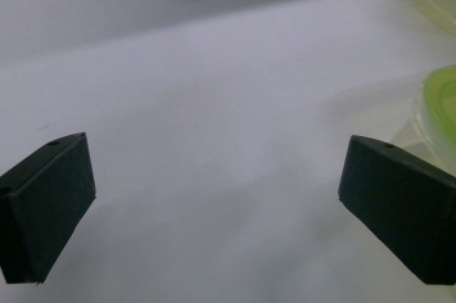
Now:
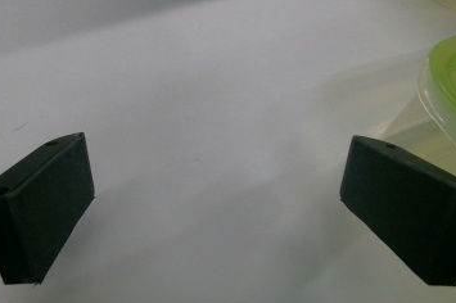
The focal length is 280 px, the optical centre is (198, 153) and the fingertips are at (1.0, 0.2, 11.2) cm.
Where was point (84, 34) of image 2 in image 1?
[101, 43]
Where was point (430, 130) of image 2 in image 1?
[420, 152]
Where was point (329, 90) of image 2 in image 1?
[331, 107]
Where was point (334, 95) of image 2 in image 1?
[335, 112]
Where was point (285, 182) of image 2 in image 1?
[286, 190]
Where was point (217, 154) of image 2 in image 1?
[221, 161]
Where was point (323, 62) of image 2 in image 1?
[327, 80]
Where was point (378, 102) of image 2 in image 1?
[376, 121]
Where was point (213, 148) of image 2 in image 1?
[218, 155]
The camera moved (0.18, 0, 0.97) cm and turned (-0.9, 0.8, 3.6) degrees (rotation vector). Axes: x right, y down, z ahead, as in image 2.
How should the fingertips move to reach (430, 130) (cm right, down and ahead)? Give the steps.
Same point in image 1: (420, 152)
Lens distortion: too large to triangulate
Depth by eye ≈ 14.9 cm
Right of the camera ≈ 12.6 cm
Down from the camera ≈ -1.2 cm
Offset = (right, down, depth) − fingertips = (12.6, -1.2, 14.9) − (1.0, 0.2, 11.2) = (11.6, -1.4, 3.7) cm
If I closed now, would that point be between the fingertips? no
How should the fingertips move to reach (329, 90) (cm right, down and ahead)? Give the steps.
Same point in image 1: (331, 107)
Lens distortion: small
With the camera's turn undone = (331, 107) rotated by (0.9, -0.8, -3.6) degrees = (323, 95)
Disparity in x = 323 − 329 = -6 px, too small to triangulate
Depth by eye ≈ 15.4 cm
Right of the camera = (x − centre x) × depth / focal length = (329 − 198) × 15.4 / 280 = 7.2 cm
Down from the camera = (y − centre y) × depth / focal length = (90 − 153) × 15.4 / 280 = -3.5 cm
Offset = (right, down, depth) − fingertips = (7.2, -3.5, 15.4) − (1.0, 0.2, 11.2) = (6.2, -3.7, 4.2) cm
If I closed now, would that point be between the fingertips? no
